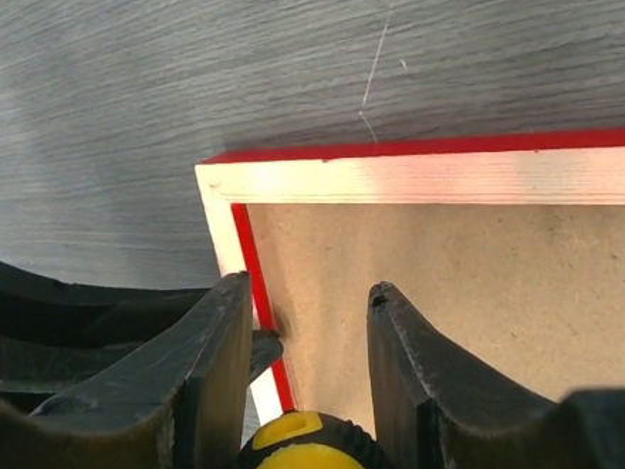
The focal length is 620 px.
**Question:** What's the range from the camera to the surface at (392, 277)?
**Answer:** Relative to the camera, the surface at (392, 277) sits at a depth of 8.5 inches.

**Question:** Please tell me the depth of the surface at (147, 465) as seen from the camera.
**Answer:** The range from the camera to the surface at (147, 465) is 2.5 inches.

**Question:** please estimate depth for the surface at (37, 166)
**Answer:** From the lens, the surface at (37, 166) is about 13.4 inches away.

